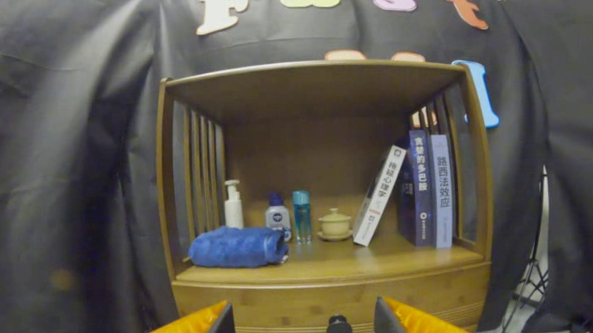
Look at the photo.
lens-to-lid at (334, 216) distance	64 centimeters
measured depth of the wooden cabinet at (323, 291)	36 centimeters
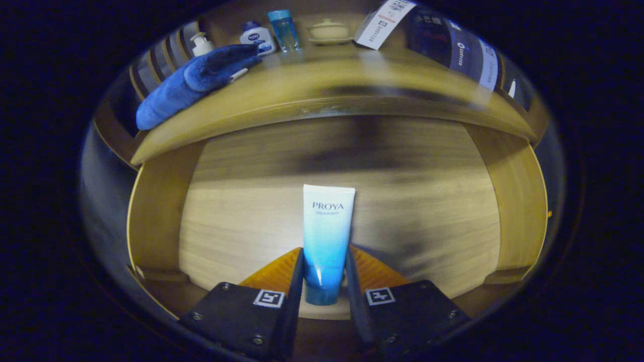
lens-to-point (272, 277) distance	8 centimeters
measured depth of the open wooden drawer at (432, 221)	16 centimeters
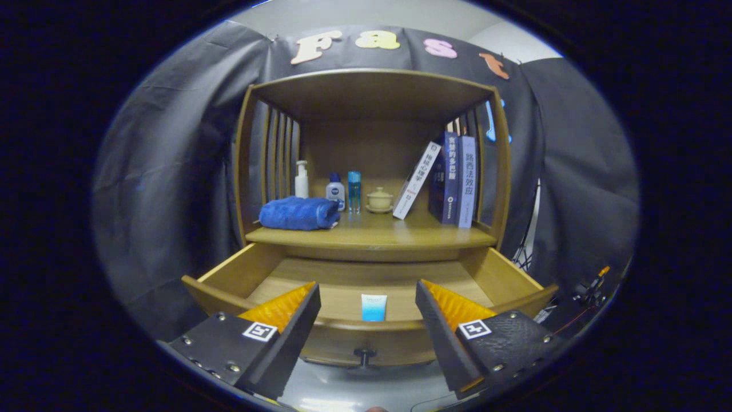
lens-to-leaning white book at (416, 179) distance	48 centimeters
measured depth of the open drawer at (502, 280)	26 centimeters
